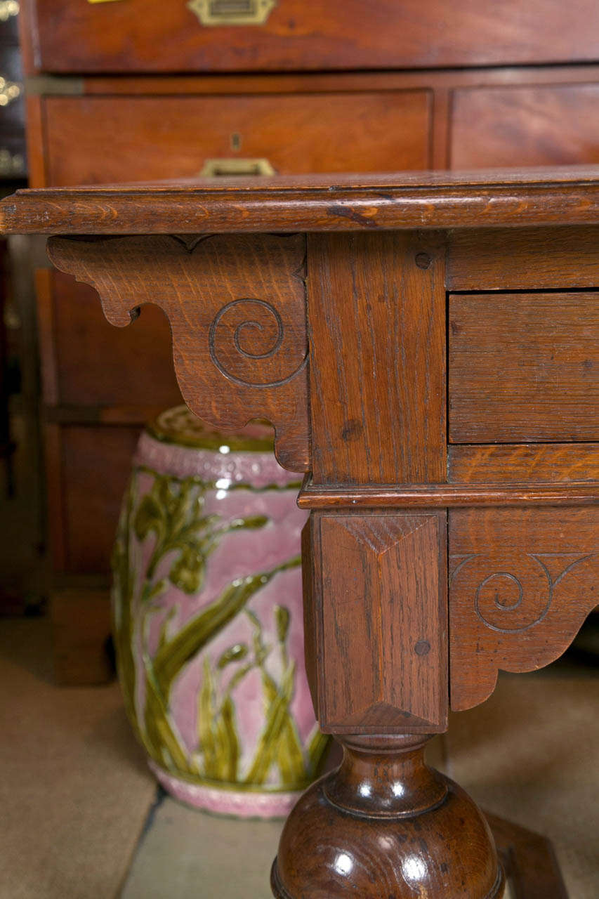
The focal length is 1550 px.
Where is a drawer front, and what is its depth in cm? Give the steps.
Position in the image: (234, 134)
Endpoints: (48, 140), (428, 128)
Span in pixels = √((428 − 48)² + (140 − 128)²) = 380 px
Real span ≈ 44.9 cm
Depth = focal length × real span / span in pixels = 1550 × 44.9 / 380 = 183.1 cm
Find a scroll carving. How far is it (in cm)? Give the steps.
Position in the image: (216, 319)
Endpoints: (50, 238), (306, 397)
Span in pixels = √((306 − 50)² + (397 − 238)²) = 301 px
Real span ≈ 22.4 cm
Depth = focal length × real span / span in pixels = 1550 × 22.4 / 301 = 115.3 cm
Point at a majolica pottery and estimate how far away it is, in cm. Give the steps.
Position in the image: (214, 619)
Endpoints: (182, 407), (236, 812)
Span in pixels = √((236 − 182)² + (812 − 407)²) = 409 px
Real span ≈ 44.7 cm
Depth = focal length × real span / span in pixels = 1550 × 44.7 / 409 = 169.4 cm
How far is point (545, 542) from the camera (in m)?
1.190
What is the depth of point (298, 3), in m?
1.763
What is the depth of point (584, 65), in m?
1.775
